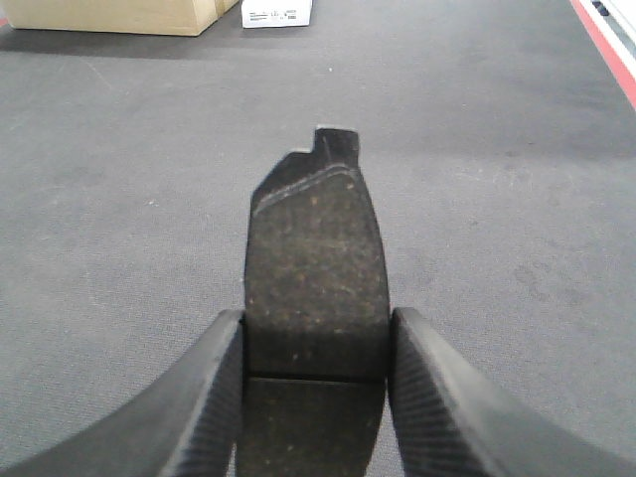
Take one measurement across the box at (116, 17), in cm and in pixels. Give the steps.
Real size ~ 46.4 cm
Endpoints: (7, 17), (218, 17)
Size in pixels = 218 - 7 = 211 px
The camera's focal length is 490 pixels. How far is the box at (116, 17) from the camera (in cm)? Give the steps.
Distance from the camera = focal length * real size / size in pixels = 490 * 46.4 / 211 = 107.8 cm
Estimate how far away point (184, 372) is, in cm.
8.7
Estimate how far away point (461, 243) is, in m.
0.505
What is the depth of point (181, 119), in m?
0.740
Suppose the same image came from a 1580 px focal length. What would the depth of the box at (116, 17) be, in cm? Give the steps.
Distance from the camera = focal length * real size / size in pixels = 1580 * 46.4 / 211 = 347.5 cm
